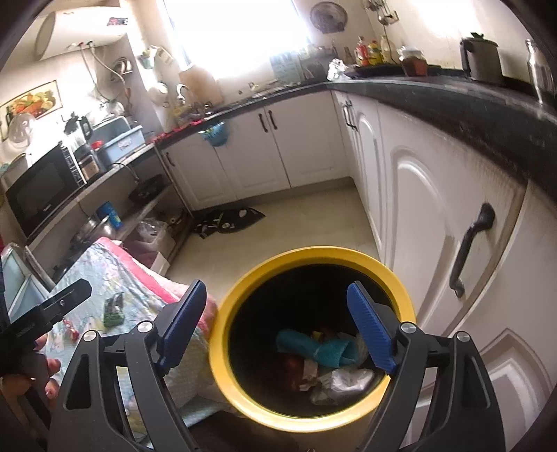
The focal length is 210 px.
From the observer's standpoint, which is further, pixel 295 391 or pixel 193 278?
pixel 193 278

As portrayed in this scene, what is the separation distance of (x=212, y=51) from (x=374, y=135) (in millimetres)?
1790

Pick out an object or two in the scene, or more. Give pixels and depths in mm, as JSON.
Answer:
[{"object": "teal wrapper", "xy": [331, 351], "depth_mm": 330}]

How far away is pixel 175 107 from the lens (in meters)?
1.585

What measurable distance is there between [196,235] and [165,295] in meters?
1.336

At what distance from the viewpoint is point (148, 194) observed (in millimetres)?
1286

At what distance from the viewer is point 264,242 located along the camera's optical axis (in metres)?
1.256

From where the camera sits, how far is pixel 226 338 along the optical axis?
0.267 m

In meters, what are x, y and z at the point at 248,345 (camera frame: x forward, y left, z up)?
(0.304, 0.046, -0.188)

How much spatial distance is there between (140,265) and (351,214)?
3.549 ft

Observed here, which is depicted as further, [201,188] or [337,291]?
[201,188]

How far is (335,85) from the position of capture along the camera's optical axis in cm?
65.2

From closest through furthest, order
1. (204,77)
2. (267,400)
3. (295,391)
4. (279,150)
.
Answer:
(267,400) → (295,391) → (279,150) → (204,77)

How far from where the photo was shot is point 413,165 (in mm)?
282

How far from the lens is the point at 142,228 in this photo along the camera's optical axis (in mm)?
1155

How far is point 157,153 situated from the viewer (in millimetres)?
1332

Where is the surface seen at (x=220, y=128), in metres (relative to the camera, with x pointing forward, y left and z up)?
(1.159, 0.340, 0.602)

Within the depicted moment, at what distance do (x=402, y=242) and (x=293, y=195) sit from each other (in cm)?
111.5
